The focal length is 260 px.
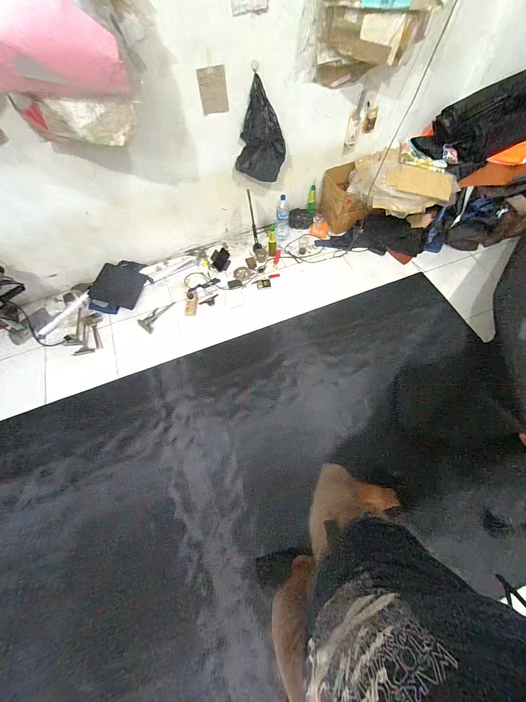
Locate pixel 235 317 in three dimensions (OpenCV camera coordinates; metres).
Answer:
(-0.171, -0.211, 1.629)

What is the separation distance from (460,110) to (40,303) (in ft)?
9.014

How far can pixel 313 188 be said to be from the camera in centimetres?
172.1

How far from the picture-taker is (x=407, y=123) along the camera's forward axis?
152.7 centimetres

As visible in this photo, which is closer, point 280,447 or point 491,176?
point 280,447

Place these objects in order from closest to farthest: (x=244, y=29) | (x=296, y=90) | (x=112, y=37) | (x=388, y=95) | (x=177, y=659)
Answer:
(x=112, y=37)
(x=177, y=659)
(x=244, y=29)
(x=296, y=90)
(x=388, y=95)

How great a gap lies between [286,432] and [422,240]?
150.4 centimetres

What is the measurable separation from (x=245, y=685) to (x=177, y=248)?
2.056 metres

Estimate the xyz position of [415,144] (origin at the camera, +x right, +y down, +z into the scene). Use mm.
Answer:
(955, -1289, 1620)

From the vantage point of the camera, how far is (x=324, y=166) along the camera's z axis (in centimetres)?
162.5

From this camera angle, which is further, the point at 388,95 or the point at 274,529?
the point at 388,95

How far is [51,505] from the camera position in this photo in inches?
40.69

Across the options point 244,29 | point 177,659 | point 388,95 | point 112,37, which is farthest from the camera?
point 388,95

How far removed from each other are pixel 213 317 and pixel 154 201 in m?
0.704

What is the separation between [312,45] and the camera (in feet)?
3.663

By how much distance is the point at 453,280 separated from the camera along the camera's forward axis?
5.382 ft

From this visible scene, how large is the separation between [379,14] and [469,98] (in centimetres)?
83.2

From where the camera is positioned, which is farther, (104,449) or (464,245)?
(464,245)

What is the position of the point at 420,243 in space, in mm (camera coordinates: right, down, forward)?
(1023, -701, 1683)

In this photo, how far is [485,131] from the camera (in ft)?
4.986

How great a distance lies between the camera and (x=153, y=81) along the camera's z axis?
1.032 metres

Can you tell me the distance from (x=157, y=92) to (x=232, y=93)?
0.348m

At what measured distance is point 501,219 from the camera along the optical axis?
159.7 cm
